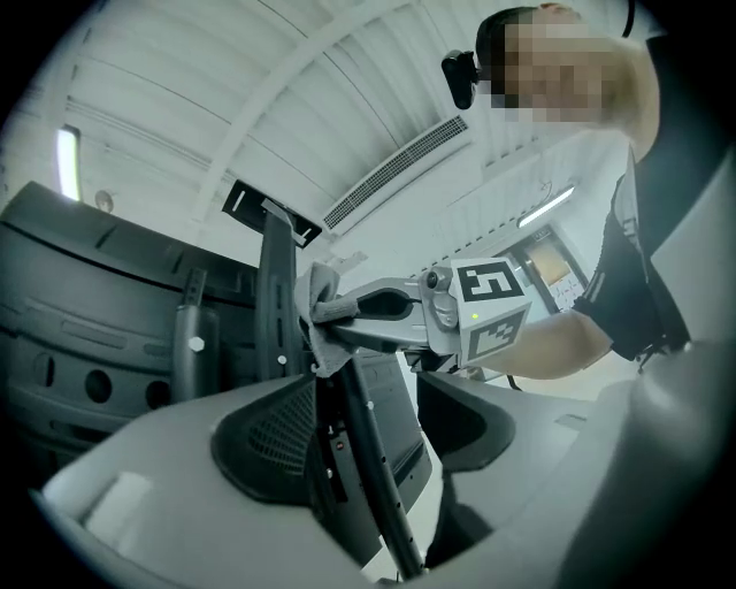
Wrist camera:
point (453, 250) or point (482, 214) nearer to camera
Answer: Point (482, 214)
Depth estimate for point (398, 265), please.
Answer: 3.03 m
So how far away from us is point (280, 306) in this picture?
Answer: 0.26 m
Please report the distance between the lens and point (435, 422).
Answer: 0.07 m
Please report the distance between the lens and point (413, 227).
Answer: 1.76 m
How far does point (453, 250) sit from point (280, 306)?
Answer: 3.47 m
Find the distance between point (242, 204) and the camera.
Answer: 0.35 m
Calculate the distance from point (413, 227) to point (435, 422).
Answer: 1.91 m
